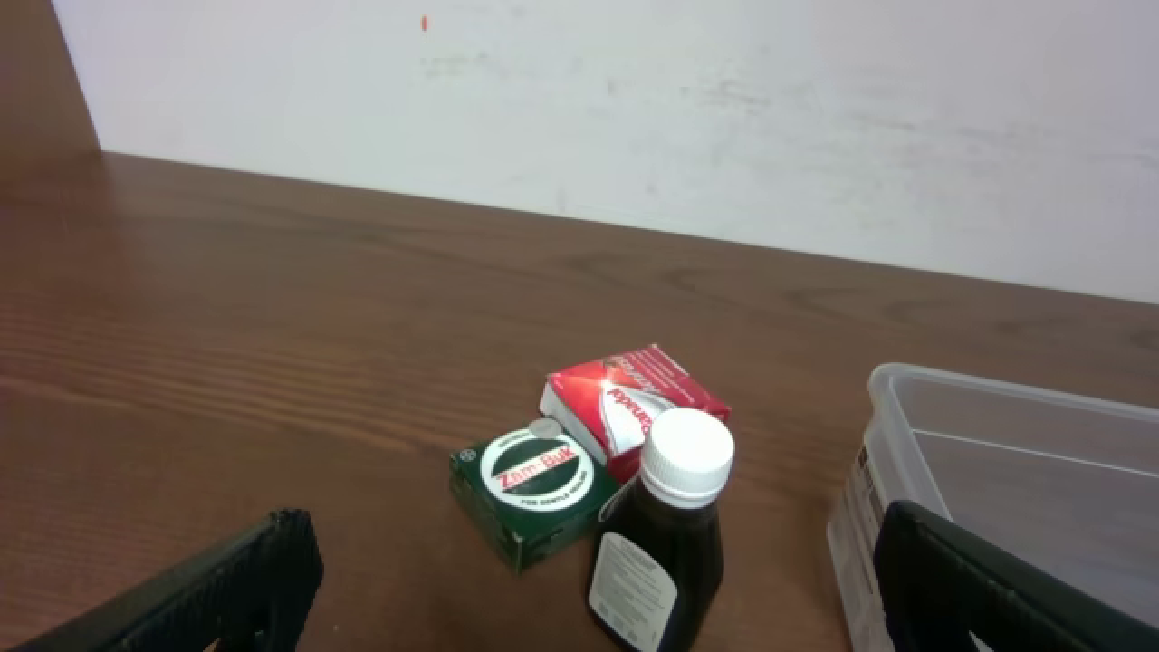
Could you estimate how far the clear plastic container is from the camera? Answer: Around 11.4in.
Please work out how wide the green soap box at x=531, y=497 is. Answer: Looks like 2.5in.
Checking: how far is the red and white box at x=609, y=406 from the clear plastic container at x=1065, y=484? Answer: ~9.1in
